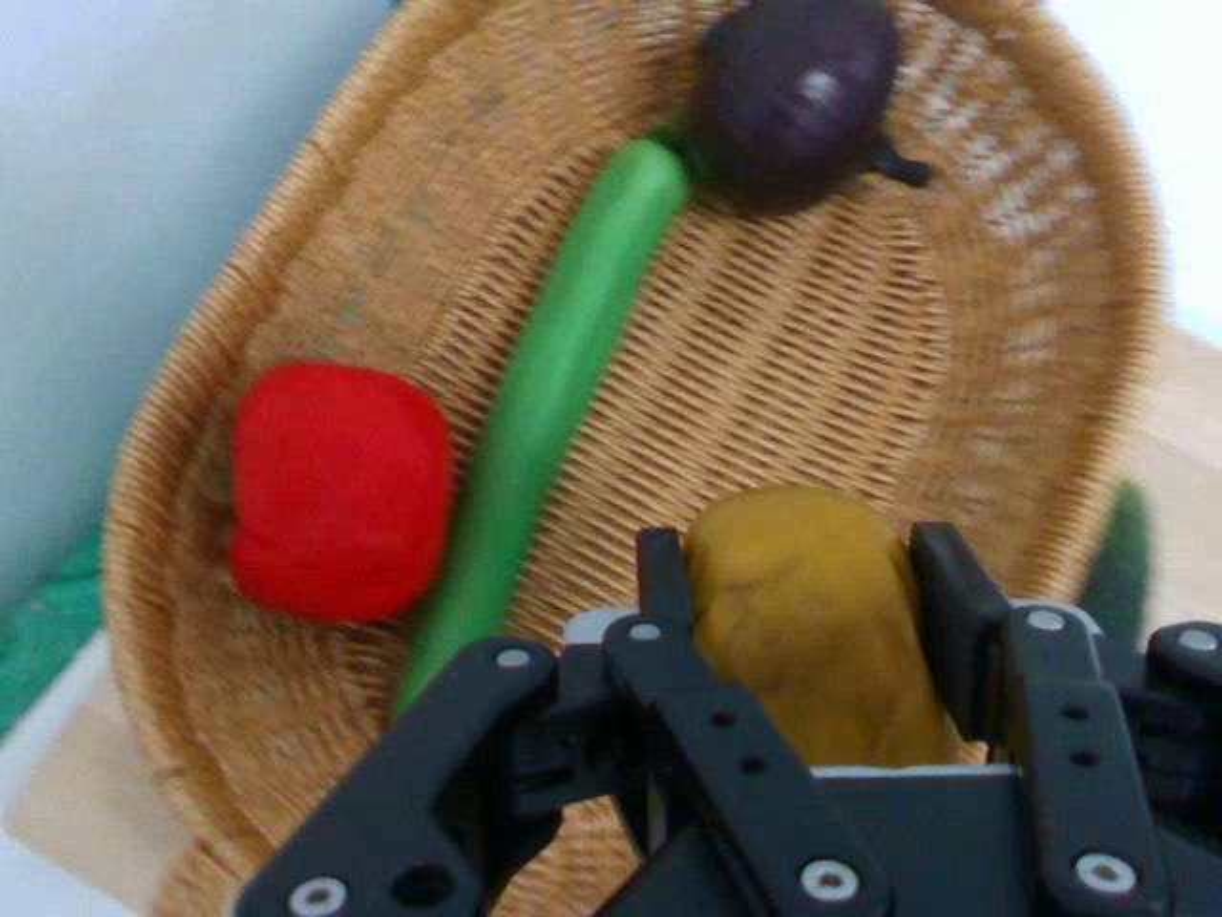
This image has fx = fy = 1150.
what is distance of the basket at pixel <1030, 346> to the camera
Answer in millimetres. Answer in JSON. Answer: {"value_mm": 393}
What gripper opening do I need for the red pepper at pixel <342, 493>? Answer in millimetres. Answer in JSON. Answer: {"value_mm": 61}
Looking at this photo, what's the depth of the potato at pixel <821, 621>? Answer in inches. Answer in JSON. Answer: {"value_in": 6.8}
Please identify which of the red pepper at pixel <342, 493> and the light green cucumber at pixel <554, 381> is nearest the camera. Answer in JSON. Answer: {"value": "red pepper"}
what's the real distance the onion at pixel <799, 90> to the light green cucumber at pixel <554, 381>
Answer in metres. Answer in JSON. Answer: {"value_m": 0.121}
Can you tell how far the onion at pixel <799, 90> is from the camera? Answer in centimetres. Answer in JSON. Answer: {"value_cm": 36.8}
